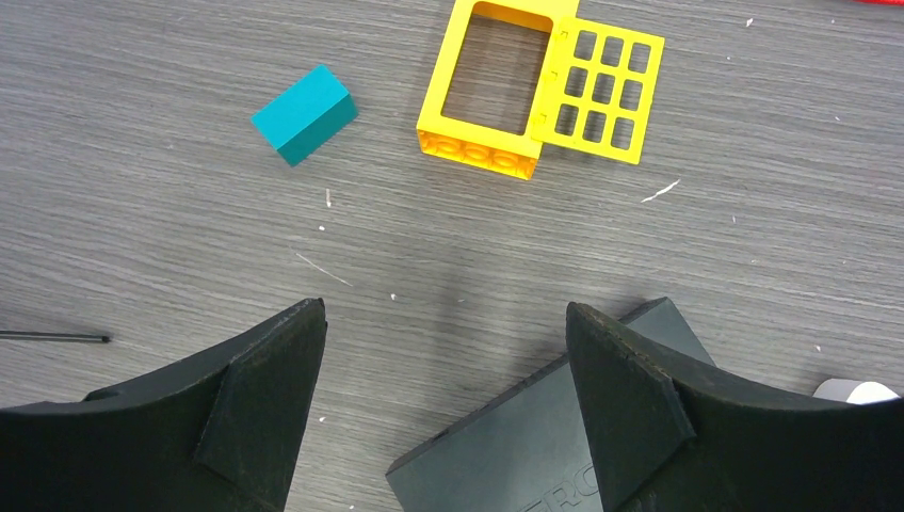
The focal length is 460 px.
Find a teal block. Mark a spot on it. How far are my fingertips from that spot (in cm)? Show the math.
Where the fingertips would meet: pixel (444, 314), depth ≈ 14.9 cm
Teal block: pixel (306, 116), depth ≈ 24.2 cm
Forward = object depth - fingertip depth = 24.2 - 14.9 = 9.3 cm
Right of the fingertips ≈ -7.4 cm
Down from the fingertips ≈ -9.3 cm
Distance = sqrt(forward^2 + right^2 + down^2) = sqrt(9.3^2 + (-7.4)^2 + (-9.3)^2) = 15.1 cm
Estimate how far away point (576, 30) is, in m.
0.238
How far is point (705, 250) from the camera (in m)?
0.248
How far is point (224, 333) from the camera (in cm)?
24.6
